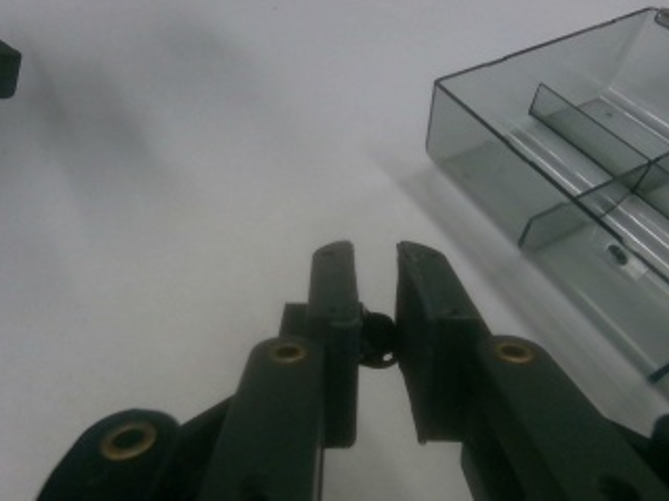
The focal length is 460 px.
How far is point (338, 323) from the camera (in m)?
0.073
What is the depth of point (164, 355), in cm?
15.9
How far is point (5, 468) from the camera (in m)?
0.137
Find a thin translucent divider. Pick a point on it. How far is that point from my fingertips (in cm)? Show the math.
Where the fingertips would meet: at (370, 276), depth: about 11.2 cm
Thin translucent divider: at (563, 118), depth: about 20.3 cm
Ahead = object depth - fingertip depth = 20.3 - 11.2 = 9.1 cm
Right of the fingertips: about 9.3 cm
Down from the fingertips: about -6.5 cm
Distance = sqrt(ahead^2 + right^2 + down^2) = sqrt(9.1^2 + 9.3^2 + (-6.5)^2) = 14.5 cm
